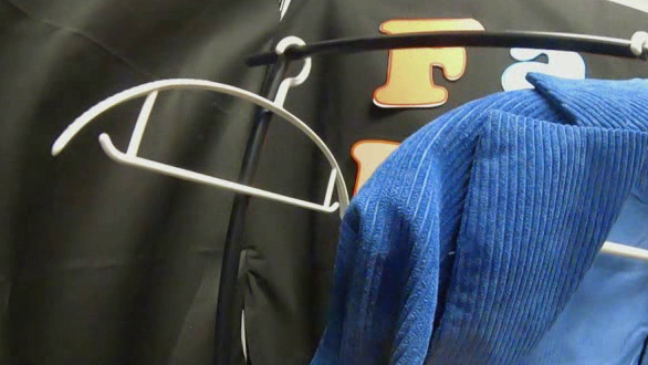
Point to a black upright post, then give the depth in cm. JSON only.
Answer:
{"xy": [230, 266], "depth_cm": 33.4}

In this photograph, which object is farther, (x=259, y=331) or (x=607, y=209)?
(x=259, y=331)

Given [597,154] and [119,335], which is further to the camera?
[119,335]

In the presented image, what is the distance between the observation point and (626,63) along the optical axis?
0.636 meters

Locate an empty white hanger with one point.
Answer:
(200, 139)

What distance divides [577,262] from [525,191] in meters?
0.040

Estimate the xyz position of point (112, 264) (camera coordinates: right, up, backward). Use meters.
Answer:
(-0.363, -0.141, -0.501)

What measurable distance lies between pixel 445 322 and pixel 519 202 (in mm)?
61

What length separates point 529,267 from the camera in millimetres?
111

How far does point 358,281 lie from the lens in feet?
0.417

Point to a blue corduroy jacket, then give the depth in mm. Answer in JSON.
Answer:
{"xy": [510, 250], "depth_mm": 113}

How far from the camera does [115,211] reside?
1.687ft

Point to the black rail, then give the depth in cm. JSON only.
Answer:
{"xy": [466, 42], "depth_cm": 26.0}

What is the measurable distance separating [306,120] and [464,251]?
804 millimetres

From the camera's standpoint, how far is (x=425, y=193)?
0.391 feet

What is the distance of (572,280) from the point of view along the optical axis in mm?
108

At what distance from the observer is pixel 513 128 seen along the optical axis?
0.384 feet

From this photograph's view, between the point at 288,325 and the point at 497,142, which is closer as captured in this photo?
the point at 497,142

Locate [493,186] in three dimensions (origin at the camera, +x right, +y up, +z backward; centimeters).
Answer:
(6.1, -0.1, -11.8)

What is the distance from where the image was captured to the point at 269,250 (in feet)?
2.898

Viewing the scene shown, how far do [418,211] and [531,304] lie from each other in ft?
0.208
